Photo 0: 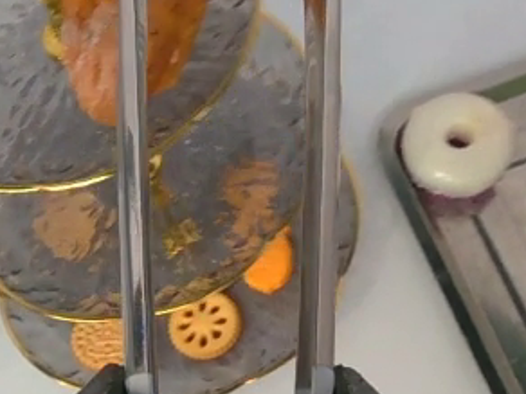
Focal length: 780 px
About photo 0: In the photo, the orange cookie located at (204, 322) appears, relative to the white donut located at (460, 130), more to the left.
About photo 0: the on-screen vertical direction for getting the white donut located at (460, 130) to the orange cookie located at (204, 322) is down
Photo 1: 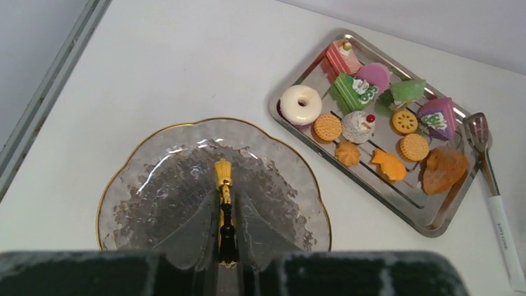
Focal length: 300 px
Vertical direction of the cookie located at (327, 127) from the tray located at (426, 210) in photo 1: up
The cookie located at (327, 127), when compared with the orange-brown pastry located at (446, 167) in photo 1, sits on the left.
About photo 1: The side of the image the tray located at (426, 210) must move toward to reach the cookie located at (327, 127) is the left.
